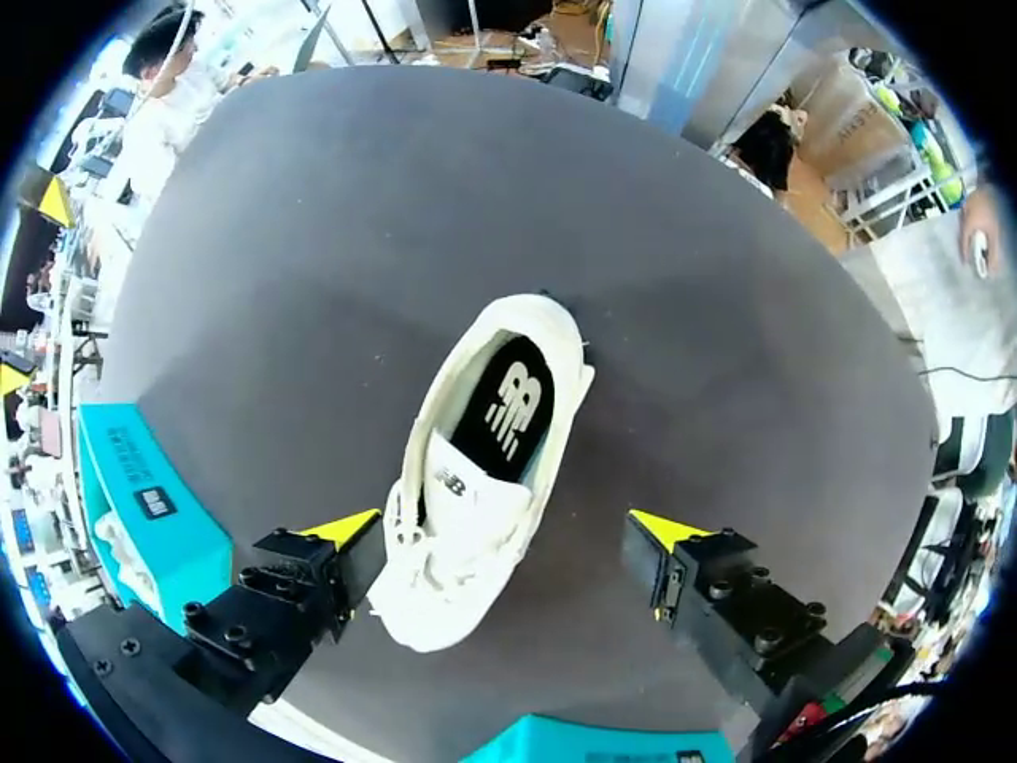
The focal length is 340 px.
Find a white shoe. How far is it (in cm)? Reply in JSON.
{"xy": [485, 479], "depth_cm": 15.0}
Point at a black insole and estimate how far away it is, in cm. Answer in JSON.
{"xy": [509, 406], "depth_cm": 21.8}
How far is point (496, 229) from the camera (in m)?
0.26
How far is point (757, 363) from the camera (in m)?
0.24
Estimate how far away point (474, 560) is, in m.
0.17
